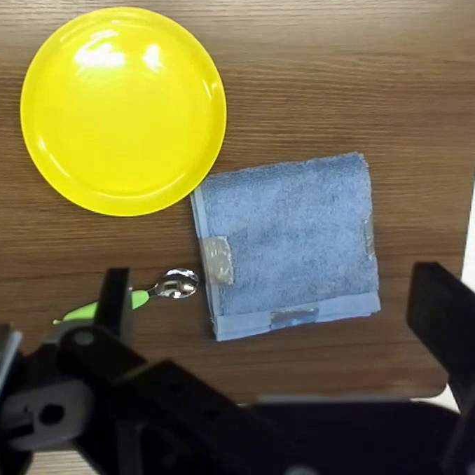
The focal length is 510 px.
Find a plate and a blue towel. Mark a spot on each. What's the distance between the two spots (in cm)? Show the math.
Plate: at (122, 90), depth ≈ 48.0 cm
Blue towel: at (284, 213), depth ≈ 50.8 cm
Difference in the image plane ≈ 19.4 cm
Depth difference = 50.8 - 48.0 = 2.8 cm
Total distance = sqrt(difference in the image plane^2 + depth difference^2) = sqrt(19.4^2 + 2.8^2) = 19.6 cm
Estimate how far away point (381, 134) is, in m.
0.51
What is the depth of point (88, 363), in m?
0.10
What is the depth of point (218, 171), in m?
0.51
